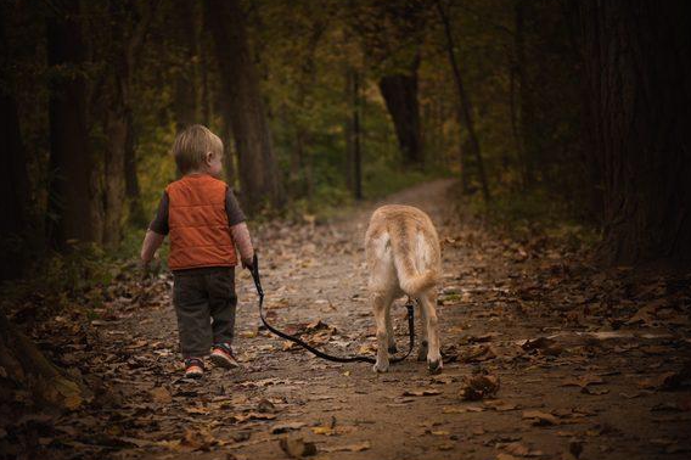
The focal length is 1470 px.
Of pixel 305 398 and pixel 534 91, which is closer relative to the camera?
pixel 305 398

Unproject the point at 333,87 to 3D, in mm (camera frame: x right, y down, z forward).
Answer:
(-483, -5976, 61309)

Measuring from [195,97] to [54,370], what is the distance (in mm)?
31841

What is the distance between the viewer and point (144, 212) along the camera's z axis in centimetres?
3624

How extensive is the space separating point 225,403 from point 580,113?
58.1ft

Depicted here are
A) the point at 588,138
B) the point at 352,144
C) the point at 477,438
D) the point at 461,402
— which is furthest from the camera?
the point at 352,144

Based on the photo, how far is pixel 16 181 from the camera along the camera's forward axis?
2149cm

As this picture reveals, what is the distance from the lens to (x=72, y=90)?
953 inches

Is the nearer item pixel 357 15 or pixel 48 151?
pixel 48 151

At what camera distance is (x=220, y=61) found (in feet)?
134

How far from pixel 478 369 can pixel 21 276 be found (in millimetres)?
12451

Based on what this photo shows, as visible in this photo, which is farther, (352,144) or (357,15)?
(352,144)

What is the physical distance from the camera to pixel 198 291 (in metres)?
11.6

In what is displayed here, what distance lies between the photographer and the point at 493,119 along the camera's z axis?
4217cm

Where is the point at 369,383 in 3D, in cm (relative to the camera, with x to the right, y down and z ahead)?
(17, 108, 1033)

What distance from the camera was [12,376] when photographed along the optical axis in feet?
28.8

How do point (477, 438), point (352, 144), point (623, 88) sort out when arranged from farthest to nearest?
point (352, 144), point (623, 88), point (477, 438)

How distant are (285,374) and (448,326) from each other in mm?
2969

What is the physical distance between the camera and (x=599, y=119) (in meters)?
17.5

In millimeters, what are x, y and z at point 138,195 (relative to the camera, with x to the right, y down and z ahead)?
(-5158, -862, 36456)

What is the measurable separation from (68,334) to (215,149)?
3659 mm

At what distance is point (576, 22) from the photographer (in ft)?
83.4

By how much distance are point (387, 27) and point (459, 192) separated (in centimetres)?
1974
